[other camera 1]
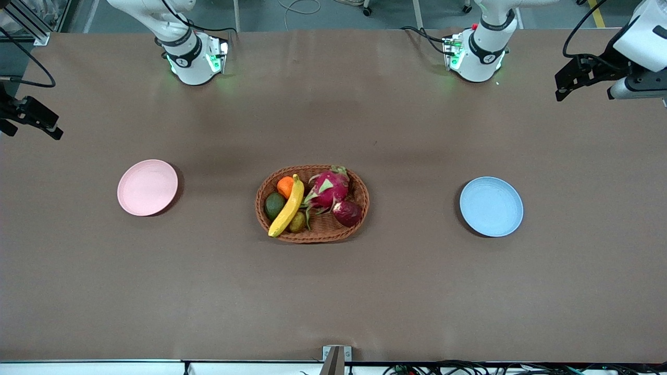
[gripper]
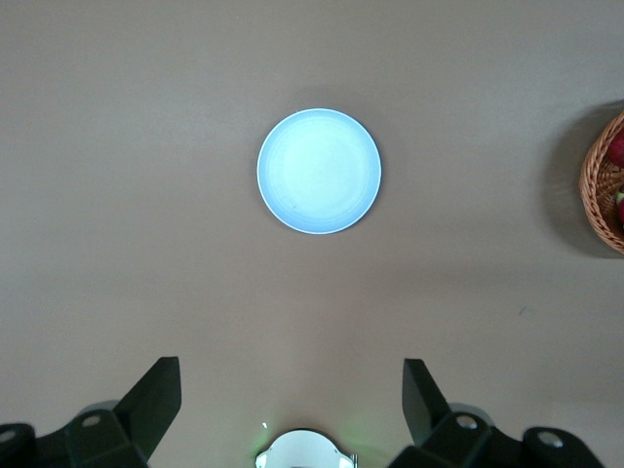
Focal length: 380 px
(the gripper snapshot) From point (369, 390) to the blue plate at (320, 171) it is 16.0 inches.
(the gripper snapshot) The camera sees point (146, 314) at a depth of 27.2 inches.
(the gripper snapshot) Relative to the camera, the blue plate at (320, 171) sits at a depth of 24.3 inches.
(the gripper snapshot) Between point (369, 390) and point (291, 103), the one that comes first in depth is point (291, 103).
